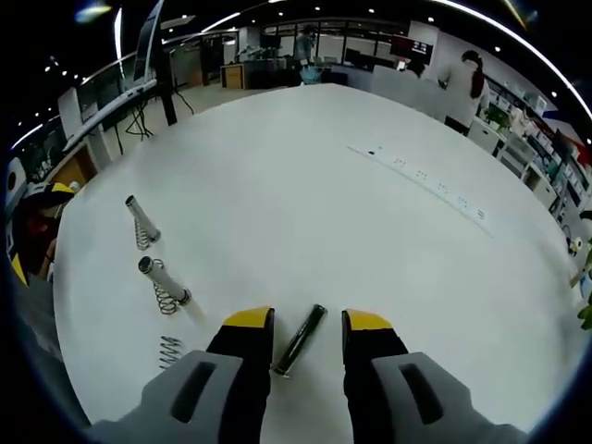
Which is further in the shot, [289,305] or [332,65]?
[332,65]

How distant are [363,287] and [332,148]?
0.232 meters

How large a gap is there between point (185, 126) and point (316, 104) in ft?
1.201

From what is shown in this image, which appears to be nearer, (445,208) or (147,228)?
(147,228)

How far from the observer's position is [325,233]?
189 millimetres

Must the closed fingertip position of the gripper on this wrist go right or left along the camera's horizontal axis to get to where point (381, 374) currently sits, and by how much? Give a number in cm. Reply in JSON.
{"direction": "right", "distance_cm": 2.3}

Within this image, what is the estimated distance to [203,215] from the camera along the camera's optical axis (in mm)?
198

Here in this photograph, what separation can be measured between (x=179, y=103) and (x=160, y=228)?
16.328 feet

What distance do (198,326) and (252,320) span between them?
0.072 m

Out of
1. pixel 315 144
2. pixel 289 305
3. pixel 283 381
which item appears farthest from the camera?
pixel 315 144

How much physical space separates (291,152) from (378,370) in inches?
11.45

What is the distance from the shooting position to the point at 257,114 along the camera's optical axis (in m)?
0.411

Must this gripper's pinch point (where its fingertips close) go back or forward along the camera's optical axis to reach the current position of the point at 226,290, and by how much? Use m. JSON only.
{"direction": "forward", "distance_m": 0.021}

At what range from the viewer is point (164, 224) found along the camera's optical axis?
187 mm

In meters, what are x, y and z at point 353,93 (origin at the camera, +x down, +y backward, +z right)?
(-0.539, -0.648, 0.207)

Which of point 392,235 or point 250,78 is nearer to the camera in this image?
point 392,235

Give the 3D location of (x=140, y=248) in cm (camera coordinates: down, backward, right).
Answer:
(2.5, -16.3, -18.3)

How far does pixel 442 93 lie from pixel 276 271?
3.924 feet

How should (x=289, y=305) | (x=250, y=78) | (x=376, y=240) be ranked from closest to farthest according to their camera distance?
(x=289, y=305) < (x=376, y=240) < (x=250, y=78)

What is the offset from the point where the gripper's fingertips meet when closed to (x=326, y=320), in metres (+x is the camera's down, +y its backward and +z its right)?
(0.010, -0.011, 0.014)

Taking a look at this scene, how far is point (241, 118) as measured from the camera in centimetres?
38.9

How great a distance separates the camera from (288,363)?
0.105 m

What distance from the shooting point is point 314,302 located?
0.146 m

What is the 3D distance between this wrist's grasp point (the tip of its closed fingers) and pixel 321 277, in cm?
4.1

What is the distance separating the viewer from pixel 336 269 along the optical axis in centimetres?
16.5

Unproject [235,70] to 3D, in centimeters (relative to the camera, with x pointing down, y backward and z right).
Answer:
(-389.7, -354.6, -169.8)

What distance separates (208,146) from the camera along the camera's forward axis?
302mm
